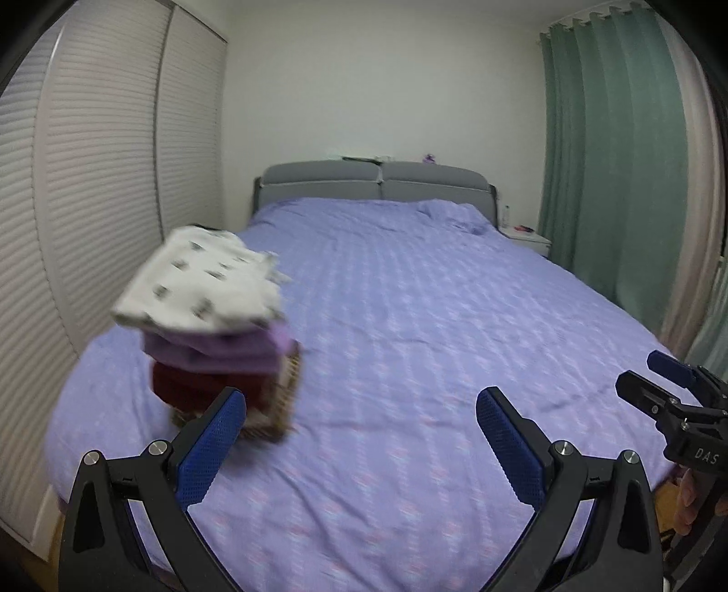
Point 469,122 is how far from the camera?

6.1 ft

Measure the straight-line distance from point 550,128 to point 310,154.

7.1 ft

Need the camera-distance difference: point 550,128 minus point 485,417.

5.2 ft

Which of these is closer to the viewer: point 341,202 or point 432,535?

point 432,535

